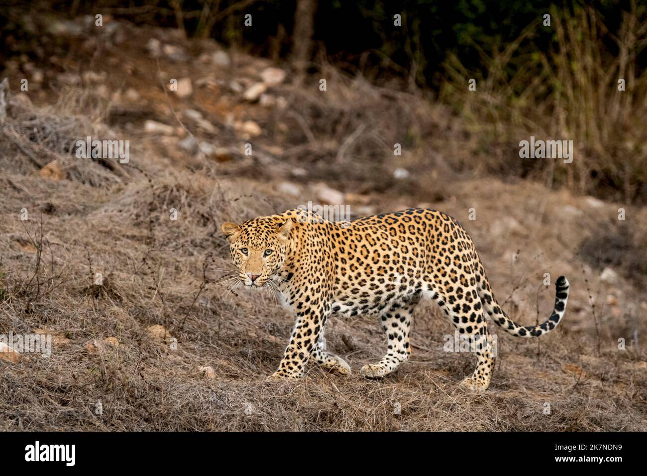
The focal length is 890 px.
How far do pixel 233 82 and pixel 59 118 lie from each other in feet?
16.7

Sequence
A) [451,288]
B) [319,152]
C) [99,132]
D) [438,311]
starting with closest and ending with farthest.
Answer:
[451,288] < [438,311] < [99,132] < [319,152]

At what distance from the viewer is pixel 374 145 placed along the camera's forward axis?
14.7 metres

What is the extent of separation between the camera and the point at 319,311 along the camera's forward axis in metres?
6.62

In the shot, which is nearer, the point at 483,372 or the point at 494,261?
the point at 483,372

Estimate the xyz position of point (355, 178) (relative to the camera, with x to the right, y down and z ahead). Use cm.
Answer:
(48, -91, 1368)

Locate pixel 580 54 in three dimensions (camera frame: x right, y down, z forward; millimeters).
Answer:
(4116, -2945, 14328)

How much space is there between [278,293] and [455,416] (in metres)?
1.57

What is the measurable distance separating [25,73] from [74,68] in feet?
2.51

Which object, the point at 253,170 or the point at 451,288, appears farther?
the point at 253,170

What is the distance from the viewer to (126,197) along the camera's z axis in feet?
31.9

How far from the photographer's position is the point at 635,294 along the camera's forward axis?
1133 cm

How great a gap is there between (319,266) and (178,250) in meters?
2.86

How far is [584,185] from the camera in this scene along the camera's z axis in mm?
14109

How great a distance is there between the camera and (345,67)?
17.5m

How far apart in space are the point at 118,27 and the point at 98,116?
5.07m

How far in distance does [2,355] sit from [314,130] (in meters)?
9.47

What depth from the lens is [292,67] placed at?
54.7 ft

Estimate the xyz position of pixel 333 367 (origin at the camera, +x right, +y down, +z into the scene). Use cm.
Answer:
(8, 101, 698)

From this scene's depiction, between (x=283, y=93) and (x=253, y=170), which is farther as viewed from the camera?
(x=283, y=93)

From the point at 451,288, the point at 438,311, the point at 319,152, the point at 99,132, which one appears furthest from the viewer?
the point at 319,152

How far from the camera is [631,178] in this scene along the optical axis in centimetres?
1417

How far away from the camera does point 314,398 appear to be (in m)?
6.37
